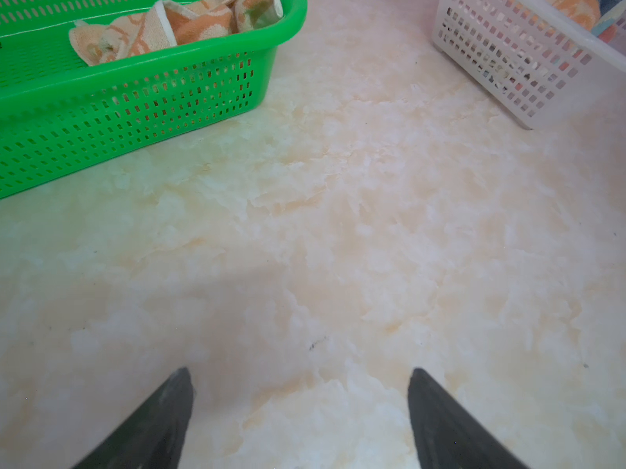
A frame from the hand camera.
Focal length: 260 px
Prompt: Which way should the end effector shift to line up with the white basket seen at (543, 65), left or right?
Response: right

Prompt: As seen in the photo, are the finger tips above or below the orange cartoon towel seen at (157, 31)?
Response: below

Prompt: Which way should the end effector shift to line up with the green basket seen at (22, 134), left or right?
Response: left

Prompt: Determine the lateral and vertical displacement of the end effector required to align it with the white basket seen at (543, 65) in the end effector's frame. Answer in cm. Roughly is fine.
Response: right by 26, up by 11

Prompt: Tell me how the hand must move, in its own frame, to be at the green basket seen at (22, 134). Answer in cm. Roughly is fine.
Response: left by 19, up by 6, forward by 13

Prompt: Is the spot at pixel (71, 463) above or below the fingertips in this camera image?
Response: below

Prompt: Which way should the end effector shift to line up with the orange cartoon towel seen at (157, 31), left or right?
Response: left

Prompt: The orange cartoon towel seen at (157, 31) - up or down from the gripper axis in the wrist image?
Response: up

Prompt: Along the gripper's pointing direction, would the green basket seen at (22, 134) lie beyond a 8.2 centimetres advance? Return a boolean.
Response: true

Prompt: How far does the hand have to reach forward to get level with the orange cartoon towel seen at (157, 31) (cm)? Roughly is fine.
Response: 19

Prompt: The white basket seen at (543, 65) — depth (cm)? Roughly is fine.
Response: 28

